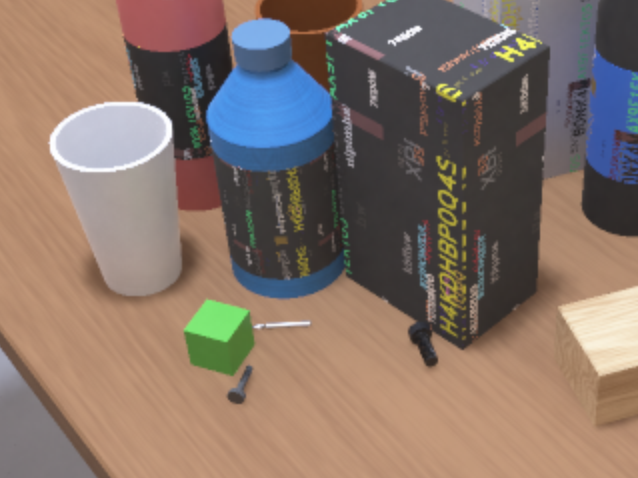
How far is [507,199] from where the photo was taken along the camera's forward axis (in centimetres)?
63.6

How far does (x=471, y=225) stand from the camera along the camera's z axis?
0.62 metres

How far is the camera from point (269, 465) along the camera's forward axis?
623 mm

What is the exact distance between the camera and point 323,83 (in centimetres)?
76.4

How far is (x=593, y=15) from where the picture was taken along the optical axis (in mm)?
719

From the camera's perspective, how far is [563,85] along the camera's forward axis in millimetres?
743

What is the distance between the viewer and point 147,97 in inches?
29.24

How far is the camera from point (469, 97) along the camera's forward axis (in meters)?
0.57
